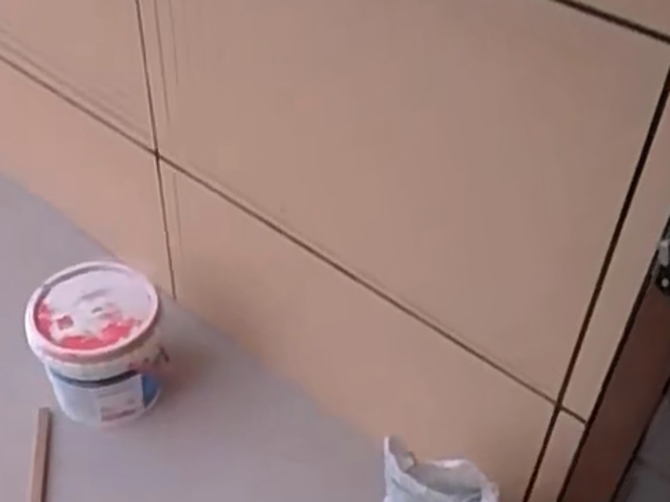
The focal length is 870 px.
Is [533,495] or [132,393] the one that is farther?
[132,393]

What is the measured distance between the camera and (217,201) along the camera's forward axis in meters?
1.783

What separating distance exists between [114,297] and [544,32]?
0.972 meters

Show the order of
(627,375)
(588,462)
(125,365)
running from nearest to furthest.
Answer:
(627,375), (588,462), (125,365)

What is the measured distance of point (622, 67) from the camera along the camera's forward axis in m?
1.186

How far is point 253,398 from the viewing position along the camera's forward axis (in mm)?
1839

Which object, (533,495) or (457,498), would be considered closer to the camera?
(457,498)

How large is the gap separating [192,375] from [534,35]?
3.338ft

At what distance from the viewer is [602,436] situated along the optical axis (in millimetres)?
1211

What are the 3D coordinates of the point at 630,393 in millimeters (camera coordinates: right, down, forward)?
(383, 184, 1134)

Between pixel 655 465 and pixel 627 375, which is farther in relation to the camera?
pixel 655 465

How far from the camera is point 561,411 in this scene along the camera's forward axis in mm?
1342

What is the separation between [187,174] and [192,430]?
1.788ft

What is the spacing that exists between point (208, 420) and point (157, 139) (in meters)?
0.600

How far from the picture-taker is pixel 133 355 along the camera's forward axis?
5.502ft

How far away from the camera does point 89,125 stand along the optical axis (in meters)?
1.956

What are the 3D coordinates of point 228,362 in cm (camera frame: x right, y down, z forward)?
(-22.7, 23.7, 184.9)

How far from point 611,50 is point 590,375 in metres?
0.465

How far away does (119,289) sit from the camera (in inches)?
67.27

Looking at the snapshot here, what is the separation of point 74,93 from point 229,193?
1.548 ft

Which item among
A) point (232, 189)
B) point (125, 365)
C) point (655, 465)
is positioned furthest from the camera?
point (232, 189)

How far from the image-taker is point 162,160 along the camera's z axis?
1761 mm

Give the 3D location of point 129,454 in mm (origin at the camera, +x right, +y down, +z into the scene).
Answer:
(-437, 433, 1854)
